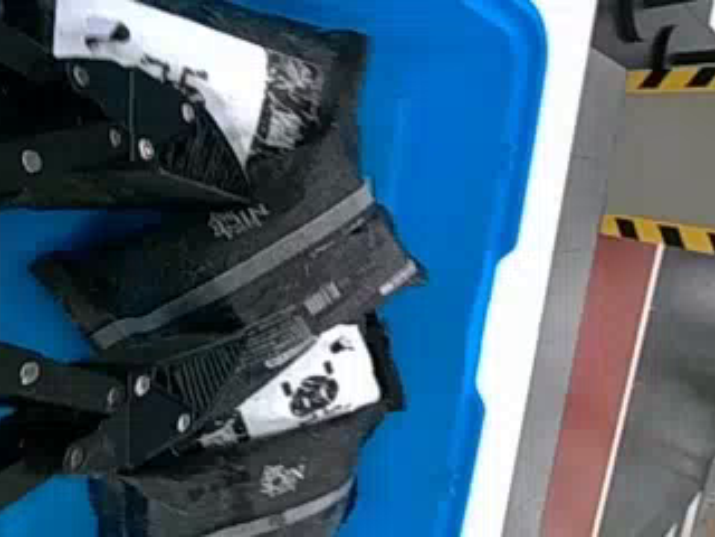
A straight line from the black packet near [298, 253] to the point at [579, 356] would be 255 centimetres long.
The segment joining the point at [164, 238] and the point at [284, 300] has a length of 5 centimetres.
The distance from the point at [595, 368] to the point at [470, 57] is 273 centimetres.
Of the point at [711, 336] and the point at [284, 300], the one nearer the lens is the point at [284, 300].
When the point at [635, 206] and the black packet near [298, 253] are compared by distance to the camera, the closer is the black packet near [298, 253].
